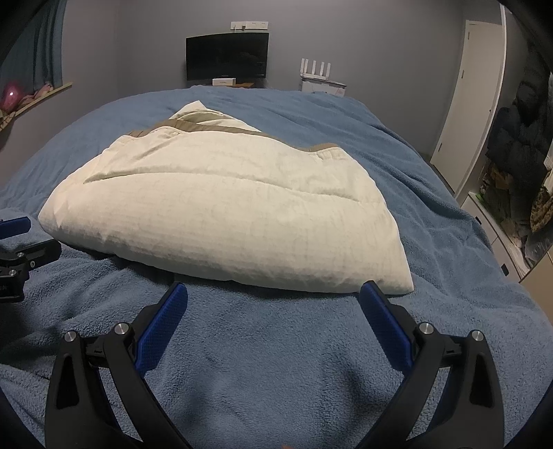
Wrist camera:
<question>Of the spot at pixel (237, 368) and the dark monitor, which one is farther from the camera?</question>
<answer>the dark monitor</answer>
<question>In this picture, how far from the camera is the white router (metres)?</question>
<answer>1.50 m</answer>
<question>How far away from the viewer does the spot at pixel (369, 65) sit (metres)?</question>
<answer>1.38 m</answer>
